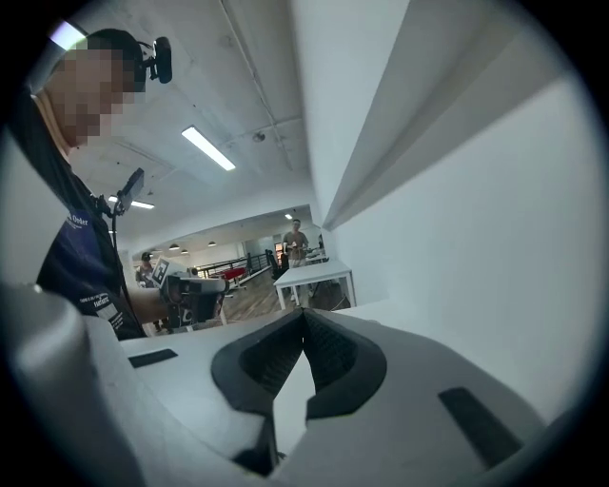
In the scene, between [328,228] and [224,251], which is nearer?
[328,228]

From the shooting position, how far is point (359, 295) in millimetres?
1565

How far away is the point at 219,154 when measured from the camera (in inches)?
77.49

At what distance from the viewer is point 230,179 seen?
364.4 cm

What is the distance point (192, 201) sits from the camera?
3849mm

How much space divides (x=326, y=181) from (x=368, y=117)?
1008mm

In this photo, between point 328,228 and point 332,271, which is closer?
point 332,271

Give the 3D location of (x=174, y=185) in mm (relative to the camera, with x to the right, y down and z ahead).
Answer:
(-3739, -1619, 3178)

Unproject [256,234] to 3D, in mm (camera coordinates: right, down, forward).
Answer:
(-1689, -260, 4992)

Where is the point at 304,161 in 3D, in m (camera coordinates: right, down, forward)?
(0.030, -1.948, 3.210)

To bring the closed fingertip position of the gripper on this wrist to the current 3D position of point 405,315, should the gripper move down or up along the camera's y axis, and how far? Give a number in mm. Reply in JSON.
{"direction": "down", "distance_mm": 304}

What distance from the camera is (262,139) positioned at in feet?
6.42

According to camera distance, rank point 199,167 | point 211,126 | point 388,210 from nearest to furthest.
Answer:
point 388,210 → point 211,126 → point 199,167

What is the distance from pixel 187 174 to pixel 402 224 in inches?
174.54

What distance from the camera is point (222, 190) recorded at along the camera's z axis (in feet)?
12.28

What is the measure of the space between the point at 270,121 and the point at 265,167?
1563 millimetres

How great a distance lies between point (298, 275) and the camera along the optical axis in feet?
6.95

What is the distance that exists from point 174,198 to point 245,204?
2.79m

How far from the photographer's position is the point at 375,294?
40.22 inches

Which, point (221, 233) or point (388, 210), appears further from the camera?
point (221, 233)

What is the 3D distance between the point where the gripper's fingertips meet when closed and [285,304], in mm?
3163

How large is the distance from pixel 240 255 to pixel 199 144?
3992 millimetres

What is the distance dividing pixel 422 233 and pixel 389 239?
261mm

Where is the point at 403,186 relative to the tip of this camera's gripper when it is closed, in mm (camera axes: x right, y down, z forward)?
(397, -267, 368)

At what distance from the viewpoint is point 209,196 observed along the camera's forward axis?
3.79 m

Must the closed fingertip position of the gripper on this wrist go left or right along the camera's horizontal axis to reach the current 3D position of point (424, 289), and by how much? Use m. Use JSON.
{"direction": "right", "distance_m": 0.466}

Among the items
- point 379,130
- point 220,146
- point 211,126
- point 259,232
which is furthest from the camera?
point 259,232
